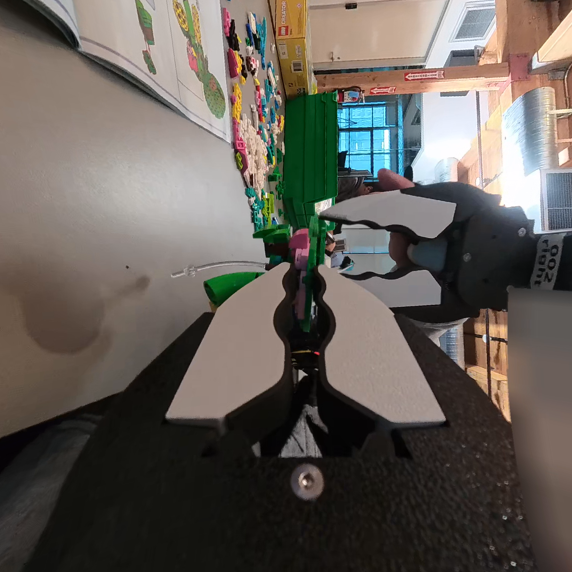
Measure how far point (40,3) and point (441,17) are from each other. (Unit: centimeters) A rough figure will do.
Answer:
About 561 cm
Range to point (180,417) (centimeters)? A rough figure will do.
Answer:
About 7 cm
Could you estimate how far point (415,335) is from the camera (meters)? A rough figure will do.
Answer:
About 0.08 m
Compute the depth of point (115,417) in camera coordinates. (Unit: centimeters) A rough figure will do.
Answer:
About 7 cm
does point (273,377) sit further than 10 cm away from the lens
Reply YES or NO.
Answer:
NO
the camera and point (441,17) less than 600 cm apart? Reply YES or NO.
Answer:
YES
